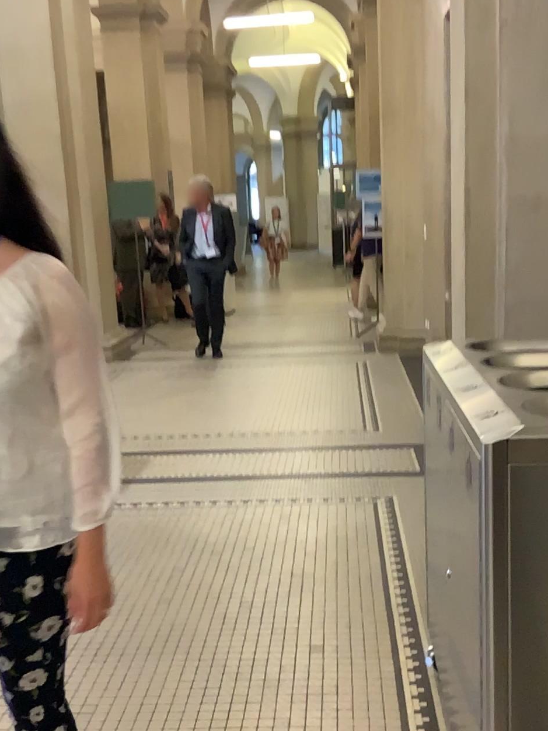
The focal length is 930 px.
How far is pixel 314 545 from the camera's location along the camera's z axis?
13.0 feet

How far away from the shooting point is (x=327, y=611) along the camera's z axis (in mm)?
3302

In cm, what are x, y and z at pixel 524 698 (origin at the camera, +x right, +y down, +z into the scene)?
(46, 61, 167)

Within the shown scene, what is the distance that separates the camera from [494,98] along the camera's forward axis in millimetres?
4631

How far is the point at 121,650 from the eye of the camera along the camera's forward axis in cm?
306

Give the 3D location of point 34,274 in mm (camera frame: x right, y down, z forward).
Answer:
(-435, -165, 1692)

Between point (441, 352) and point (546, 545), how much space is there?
1219 mm

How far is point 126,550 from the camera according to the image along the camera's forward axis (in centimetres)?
407

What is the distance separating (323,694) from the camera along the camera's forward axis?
107 inches

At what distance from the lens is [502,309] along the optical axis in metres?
4.78

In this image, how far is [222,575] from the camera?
3.70 metres

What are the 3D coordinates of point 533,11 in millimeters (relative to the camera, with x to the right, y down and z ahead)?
(1219, -1664, 4422)

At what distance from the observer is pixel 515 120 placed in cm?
456

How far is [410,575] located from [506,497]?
204 cm
